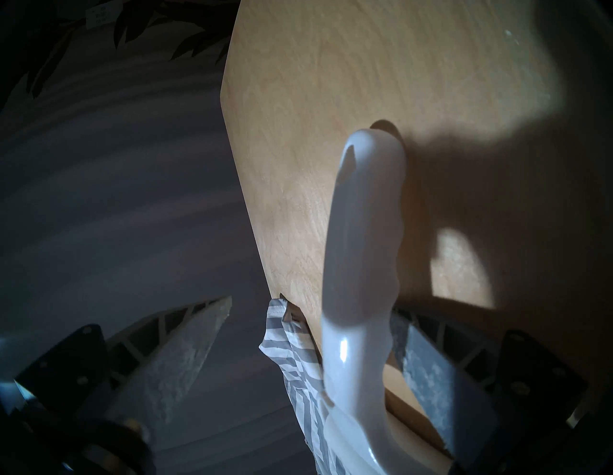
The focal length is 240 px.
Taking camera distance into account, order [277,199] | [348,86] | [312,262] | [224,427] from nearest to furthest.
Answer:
[348,86], [312,262], [277,199], [224,427]

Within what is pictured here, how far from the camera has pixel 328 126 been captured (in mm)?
120

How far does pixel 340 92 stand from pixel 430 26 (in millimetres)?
52

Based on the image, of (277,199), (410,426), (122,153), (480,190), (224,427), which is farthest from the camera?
(224,427)

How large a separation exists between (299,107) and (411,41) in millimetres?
86

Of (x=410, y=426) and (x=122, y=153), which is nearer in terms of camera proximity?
(x=410, y=426)

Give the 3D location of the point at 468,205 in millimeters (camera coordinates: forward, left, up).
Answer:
(66, -51, 9)

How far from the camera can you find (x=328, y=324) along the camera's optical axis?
0.083 meters

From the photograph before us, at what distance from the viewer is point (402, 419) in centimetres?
12.8

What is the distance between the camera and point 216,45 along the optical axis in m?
0.810

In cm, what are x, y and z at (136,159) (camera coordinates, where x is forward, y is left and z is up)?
(74.9, 58.7, 26.8)

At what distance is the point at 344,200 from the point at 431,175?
3.1cm

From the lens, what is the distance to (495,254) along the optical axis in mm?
62

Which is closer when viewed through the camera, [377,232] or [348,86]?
[377,232]

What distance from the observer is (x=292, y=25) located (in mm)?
119

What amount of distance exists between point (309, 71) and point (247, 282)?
90.8 cm

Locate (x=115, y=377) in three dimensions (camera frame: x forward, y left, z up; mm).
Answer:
(51, 50, -38)

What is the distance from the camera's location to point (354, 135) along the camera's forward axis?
0.276 feet

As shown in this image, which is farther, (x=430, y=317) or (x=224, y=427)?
(x=224, y=427)

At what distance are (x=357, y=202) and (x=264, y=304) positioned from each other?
0.973 m

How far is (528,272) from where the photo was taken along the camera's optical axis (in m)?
0.054

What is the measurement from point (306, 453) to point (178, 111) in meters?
1.689

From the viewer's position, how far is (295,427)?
1.015m
